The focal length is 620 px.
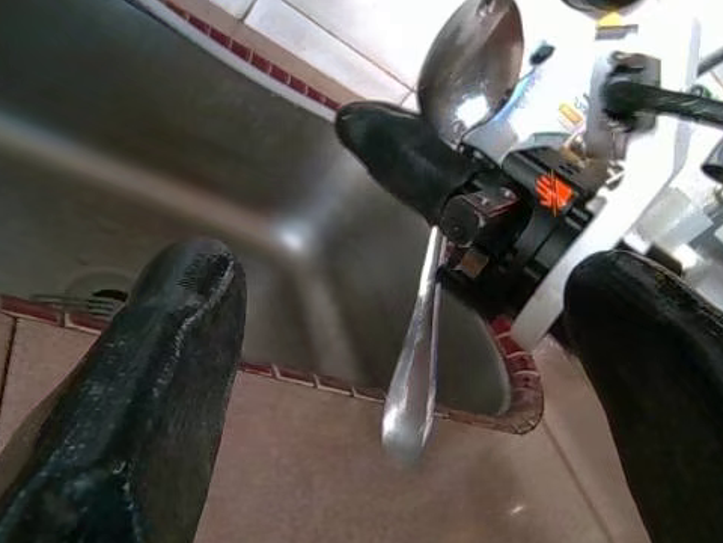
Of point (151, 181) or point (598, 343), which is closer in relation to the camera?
point (598, 343)

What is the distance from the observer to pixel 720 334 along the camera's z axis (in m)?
0.071

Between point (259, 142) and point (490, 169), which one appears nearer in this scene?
point (490, 169)

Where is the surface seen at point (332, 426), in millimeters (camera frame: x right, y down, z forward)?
(-11, 58, 230)

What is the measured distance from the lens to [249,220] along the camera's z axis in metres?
0.555

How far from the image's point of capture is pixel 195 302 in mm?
79

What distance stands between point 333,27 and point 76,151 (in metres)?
0.255

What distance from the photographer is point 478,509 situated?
259mm

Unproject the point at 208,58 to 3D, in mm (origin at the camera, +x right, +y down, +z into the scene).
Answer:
(-115, -161, 447)

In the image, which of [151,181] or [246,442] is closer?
[246,442]

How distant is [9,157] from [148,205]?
10.7 centimetres

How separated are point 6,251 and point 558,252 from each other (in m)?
0.356

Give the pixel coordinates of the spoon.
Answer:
(414, 334)

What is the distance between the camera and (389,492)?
0.227 m

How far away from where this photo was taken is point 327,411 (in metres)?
0.234

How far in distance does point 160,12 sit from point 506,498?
381 mm

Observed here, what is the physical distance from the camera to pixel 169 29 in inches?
16.69

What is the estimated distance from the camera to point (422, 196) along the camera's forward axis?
22.0 centimetres
